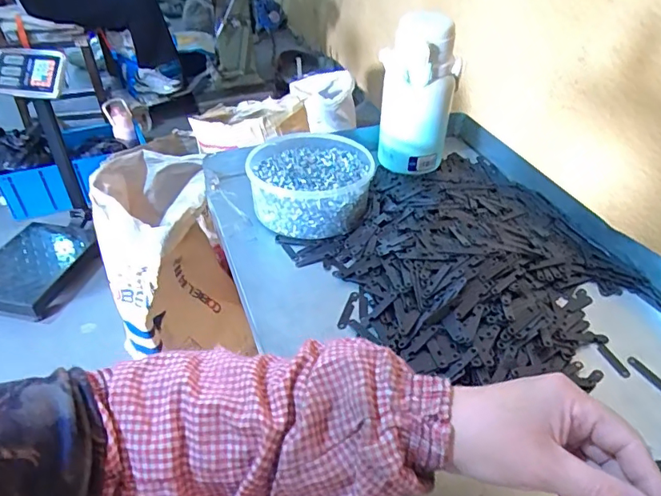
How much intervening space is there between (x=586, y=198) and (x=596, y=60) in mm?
411

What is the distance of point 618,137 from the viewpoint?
4.678 ft

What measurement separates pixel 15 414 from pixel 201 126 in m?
1.329

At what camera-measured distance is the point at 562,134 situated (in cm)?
159.3

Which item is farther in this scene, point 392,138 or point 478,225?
point 392,138

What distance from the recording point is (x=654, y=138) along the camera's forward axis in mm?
1356

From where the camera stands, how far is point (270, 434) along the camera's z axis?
0.289 m

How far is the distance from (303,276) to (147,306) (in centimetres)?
74.2

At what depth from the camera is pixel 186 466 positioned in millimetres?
306

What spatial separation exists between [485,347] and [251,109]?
139.3 cm

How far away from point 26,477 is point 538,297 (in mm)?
433

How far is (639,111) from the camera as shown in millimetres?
1363

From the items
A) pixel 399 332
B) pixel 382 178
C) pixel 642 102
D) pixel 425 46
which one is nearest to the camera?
pixel 399 332

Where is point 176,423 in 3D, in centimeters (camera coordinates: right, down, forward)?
(-9.4, 10.7, 30.5)

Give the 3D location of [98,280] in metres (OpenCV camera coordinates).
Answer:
(-0.767, 0.107, 1.658)

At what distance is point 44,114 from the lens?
1808 mm

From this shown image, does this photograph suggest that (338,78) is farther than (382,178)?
Yes

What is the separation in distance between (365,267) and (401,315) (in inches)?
3.16

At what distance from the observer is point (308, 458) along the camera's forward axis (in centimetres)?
28.7

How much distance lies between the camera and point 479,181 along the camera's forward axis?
2.224 ft

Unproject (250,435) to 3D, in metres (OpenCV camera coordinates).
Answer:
(-0.048, 0.111, 0.297)

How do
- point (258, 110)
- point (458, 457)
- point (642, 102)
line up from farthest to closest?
point (258, 110) → point (642, 102) → point (458, 457)

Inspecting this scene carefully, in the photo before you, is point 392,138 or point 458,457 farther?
point 392,138
